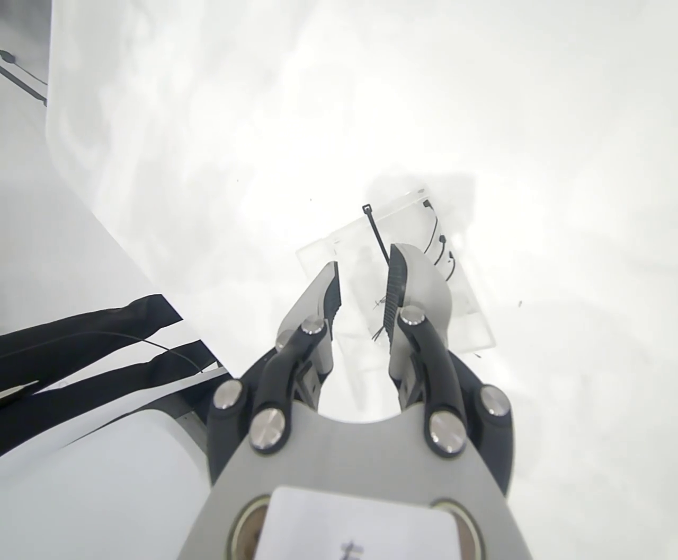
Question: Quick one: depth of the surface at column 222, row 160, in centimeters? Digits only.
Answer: 21.6

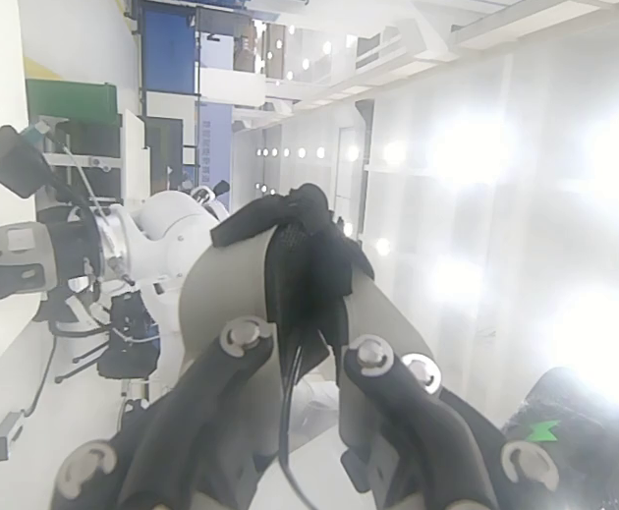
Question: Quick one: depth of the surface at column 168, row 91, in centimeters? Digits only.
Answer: 725.5

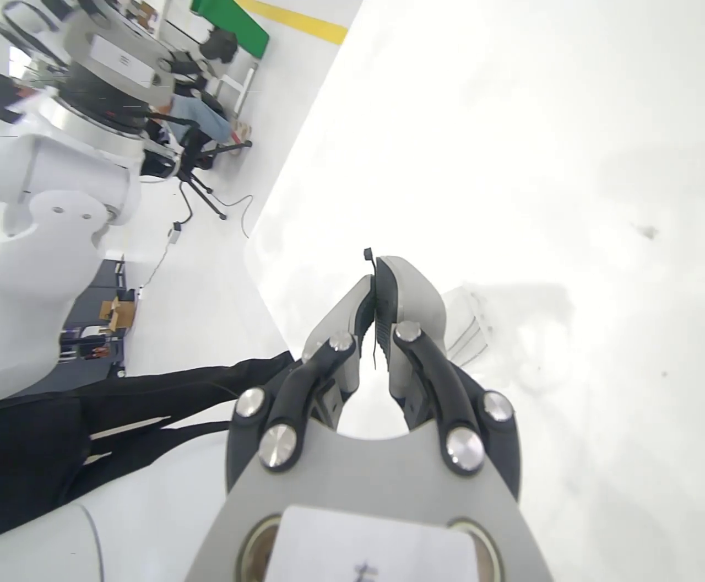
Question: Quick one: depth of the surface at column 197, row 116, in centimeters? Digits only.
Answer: 174.2

